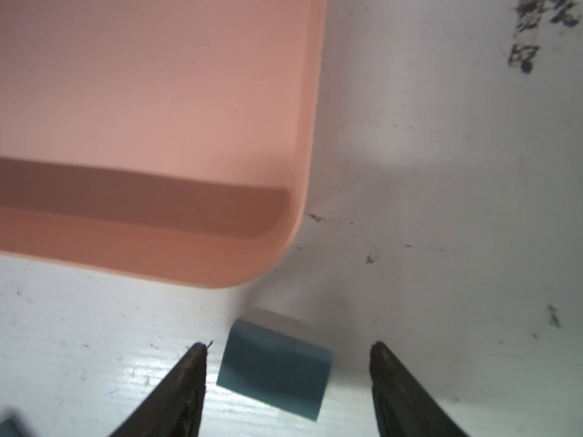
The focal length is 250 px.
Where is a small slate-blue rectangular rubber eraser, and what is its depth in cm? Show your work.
Location: (274, 367)
Endpoints: (224, 351), (325, 386)
Span in pixels = sqrt((325 - 224)**2 + (386 - 351)**2) = 107 px
True span ~ 4.4 cm
Depth = focal length * true span / span in pixels = 250 * 4.4 / 107 = 10.3 cm
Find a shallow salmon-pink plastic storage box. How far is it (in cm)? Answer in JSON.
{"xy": [129, 117], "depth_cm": 11.2}
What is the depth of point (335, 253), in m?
0.109
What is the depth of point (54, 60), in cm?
11.6
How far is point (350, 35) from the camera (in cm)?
10.9
